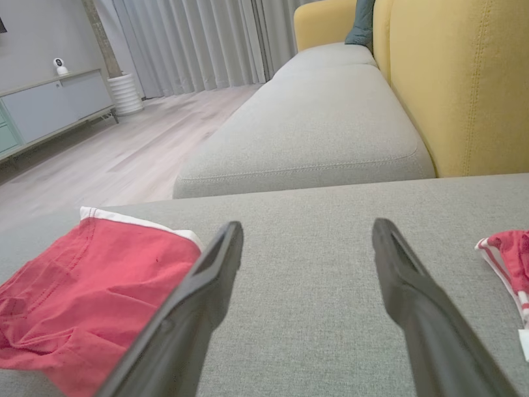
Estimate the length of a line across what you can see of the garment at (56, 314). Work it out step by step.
True span: about 14.7 cm
Endpoints: (15, 369), (131, 218)
Span in pixels = sqrt((131 - 15)^2 + (369 - 218)^2) = 190 px
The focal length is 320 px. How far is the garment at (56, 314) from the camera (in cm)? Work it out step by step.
Depth = focal length * true span / span in pixels = 320 * 14.7 / 190 = 24.8 cm
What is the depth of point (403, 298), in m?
0.082
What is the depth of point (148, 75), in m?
3.826
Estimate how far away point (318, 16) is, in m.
2.540
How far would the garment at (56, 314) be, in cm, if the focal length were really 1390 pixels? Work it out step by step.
Depth = focal length * true span / span in pixels = 1390 * 14.7 / 190 = 107.5 cm
